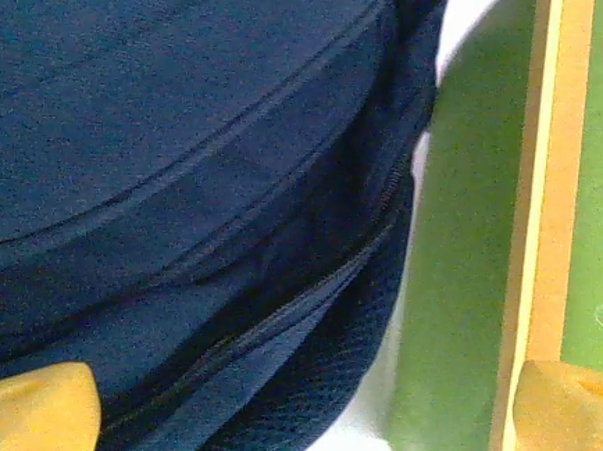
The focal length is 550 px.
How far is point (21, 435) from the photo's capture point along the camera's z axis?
0.240 ft

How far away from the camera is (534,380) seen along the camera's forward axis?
0.291 feet

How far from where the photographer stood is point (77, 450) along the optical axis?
0.09 m

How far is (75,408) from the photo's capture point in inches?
3.51

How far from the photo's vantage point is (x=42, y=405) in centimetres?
7.9

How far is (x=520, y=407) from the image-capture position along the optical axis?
0.10 m

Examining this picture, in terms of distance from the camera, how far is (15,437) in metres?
0.07

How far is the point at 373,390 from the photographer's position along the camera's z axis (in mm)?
296

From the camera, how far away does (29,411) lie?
0.08m
